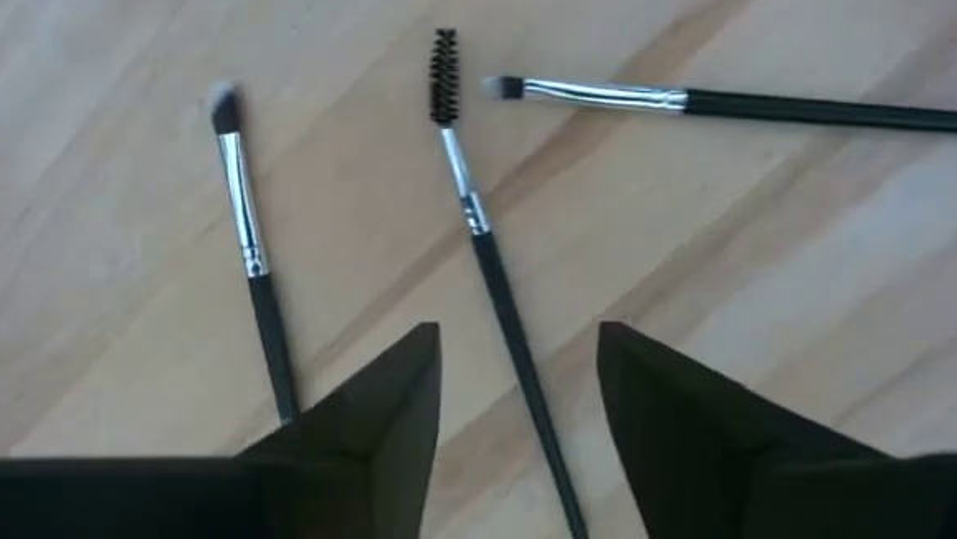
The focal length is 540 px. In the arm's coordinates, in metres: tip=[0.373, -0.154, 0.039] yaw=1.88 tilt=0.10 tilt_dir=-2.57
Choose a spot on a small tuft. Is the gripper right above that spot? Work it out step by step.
Small tuft: at (227, 113)
Spot straight below the gripper: (504, 274)
Error right in the image ≈ -0.078 m
Error up in the image ≈ 0.046 m
Image right, in the arm's axes = (cos(yaw), sin(yaw)) = (cos(1.88), sin(1.88)) = (-0.304, 0.953)
Image up, in the arm's axes = (-sin(yaw), cos(yaw)) = (-0.953, -0.304)
Move = error right × image right + error up × image up = -0.078 × (-0.304, 0.953) + 0.046 × (-0.953, -0.304) = (-0.020, -0.088) m
New position = tip + move = (0.373, -0.154) + (-0.020, -0.088) = (0.353, -0.242) m
Length of the move = √((-0.020)² + (-0.088)²) = 0.090 m
Lined up (within 0.02 m)? 0.090 ≥ 0.02, so no
